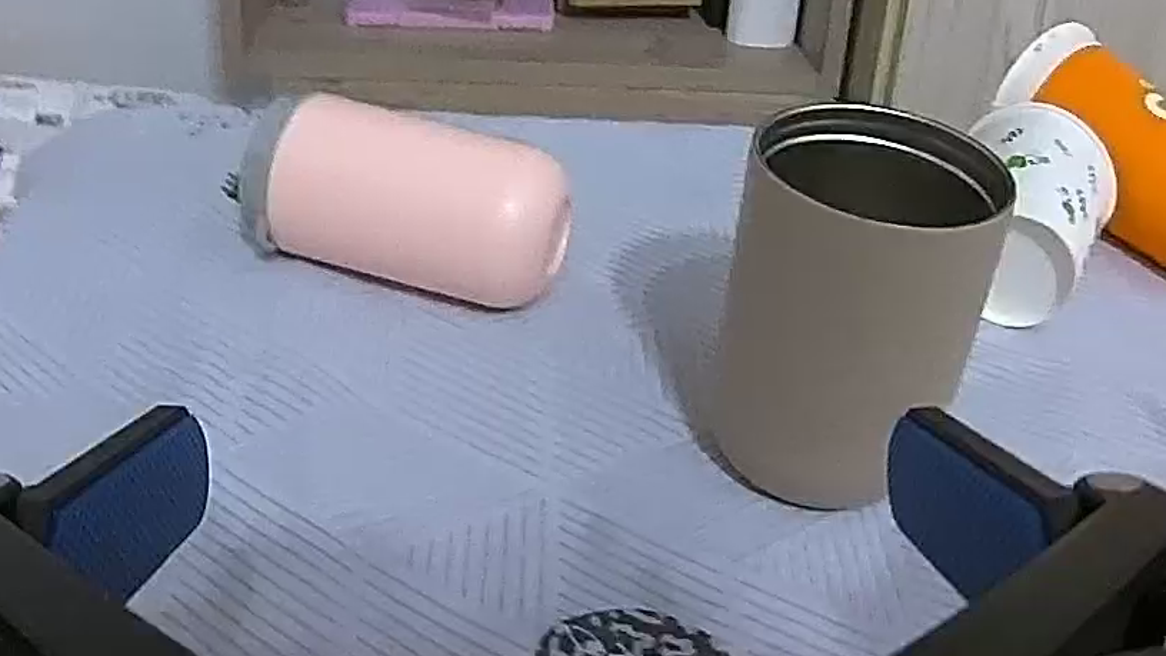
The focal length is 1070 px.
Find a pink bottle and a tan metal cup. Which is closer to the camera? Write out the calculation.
Pink bottle: at (413, 219), depth ≈ 37.4 cm
Tan metal cup: at (860, 302), depth ≈ 26.3 cm
Depths: 26.3 < 37.4
Closer: tan metal cup
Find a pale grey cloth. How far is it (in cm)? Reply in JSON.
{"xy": [382, 430], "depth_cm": 32.7}
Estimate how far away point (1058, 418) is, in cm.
34.5
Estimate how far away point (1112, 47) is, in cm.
75.9
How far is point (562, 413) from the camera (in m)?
0.341
